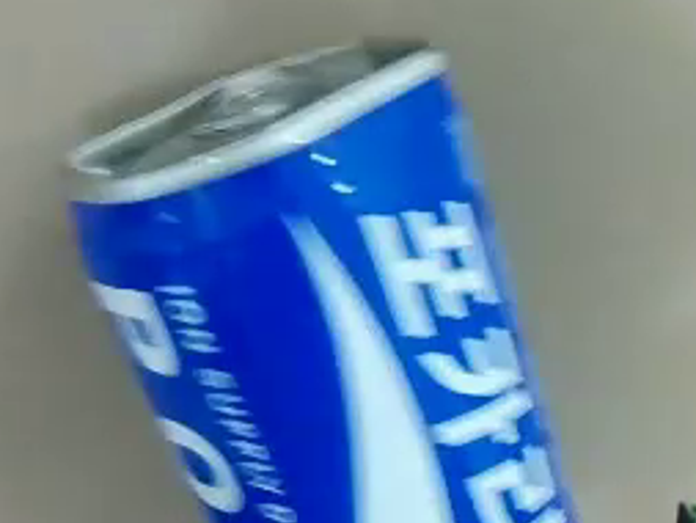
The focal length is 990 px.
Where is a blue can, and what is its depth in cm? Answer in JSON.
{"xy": [281, 227], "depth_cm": 10.8}
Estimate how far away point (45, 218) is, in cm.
15.4
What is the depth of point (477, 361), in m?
0.12
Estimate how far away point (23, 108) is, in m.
0.15
